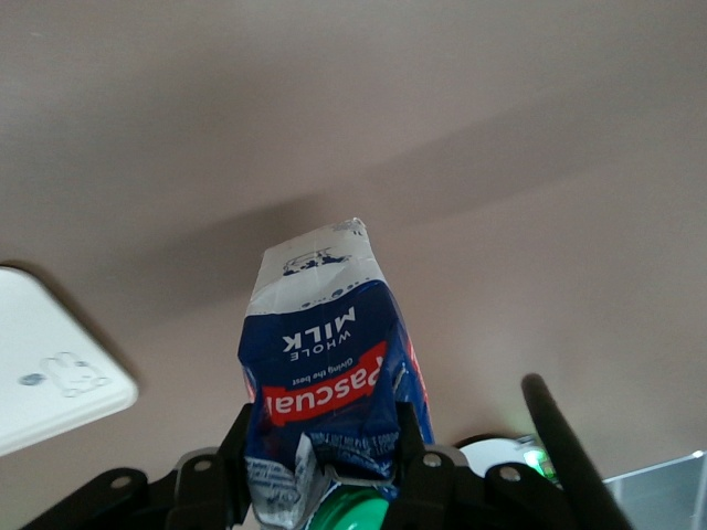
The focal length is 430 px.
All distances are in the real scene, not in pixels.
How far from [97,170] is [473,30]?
0.355 meters

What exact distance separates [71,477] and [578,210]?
0.748 metres

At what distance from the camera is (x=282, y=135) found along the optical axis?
389 mm

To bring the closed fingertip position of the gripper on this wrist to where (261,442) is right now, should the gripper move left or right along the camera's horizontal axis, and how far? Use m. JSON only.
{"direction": "left", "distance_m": 0.021}

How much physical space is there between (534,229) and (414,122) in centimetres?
18.7

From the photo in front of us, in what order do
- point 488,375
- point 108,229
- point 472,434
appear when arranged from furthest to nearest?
point 472,434 → point 488,375 → point 108,229

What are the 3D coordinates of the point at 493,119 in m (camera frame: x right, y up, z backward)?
(0.130, 0.140, -0.404)

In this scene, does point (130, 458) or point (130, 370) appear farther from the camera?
point (130, 458)

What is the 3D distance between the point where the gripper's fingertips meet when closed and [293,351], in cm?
3.1

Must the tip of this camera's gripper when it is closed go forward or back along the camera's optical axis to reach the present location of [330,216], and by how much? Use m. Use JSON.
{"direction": "forward", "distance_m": 0.273}

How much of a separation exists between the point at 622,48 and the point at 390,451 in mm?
425

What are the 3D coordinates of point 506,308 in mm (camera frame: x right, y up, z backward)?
(186, -52, -528)

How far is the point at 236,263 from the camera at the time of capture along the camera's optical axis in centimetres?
45.1

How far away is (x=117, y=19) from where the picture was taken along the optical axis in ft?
1.079

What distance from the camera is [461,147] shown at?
41.4 cm

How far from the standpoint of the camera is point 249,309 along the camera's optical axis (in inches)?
8.50

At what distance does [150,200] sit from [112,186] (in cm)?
3.5

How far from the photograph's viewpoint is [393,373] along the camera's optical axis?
0.516 ft

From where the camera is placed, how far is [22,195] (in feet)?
1.277

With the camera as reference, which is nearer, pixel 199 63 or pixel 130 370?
pixel 199 63

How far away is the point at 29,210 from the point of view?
396 millimetres

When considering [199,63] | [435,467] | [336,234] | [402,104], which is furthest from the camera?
[402,104]

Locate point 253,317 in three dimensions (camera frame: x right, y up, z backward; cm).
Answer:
(-4.9, -2.4, -20.6)

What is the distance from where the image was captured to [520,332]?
21.73 inches

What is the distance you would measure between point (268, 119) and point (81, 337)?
318 mm

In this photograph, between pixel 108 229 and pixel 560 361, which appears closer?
pixel 108 229

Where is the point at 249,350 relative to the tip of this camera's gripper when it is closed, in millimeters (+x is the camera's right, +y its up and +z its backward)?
(-35, 24, -20)
